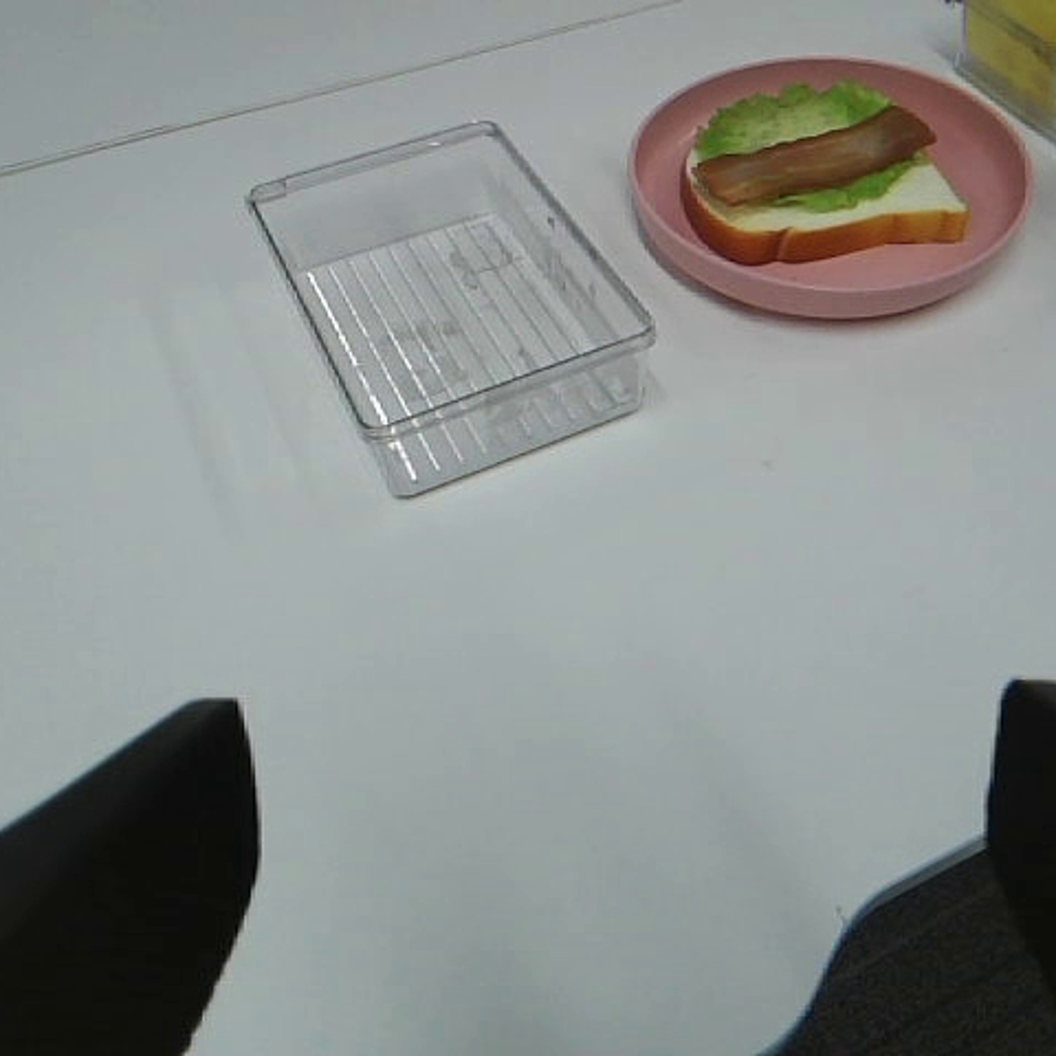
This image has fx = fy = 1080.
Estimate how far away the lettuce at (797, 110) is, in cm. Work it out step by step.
Physical span ≈ 10.4 cm
Edges: (699, 136), (876, 90)
Span in the image = sqrt((876 - 699)^2 + (136 - 90)^2) = 183 px
Distance = focal length * physical span / span in the image = 1080 * 10.4 / 183 = 61.4 cm
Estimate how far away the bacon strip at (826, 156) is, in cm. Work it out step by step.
Physical span ≈ 12.7 cm
Edges: (708, 191), (928, 127)
Span in the image = sqrt((928 - 708)^2 + (191 - 127)^2) = 229 px
Distance = focal length * physical span / span in the image = 1080 * 12.7 / 229 = 59.9 cm
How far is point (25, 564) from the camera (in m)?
0.448
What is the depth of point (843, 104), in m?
0.604
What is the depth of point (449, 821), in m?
0.372
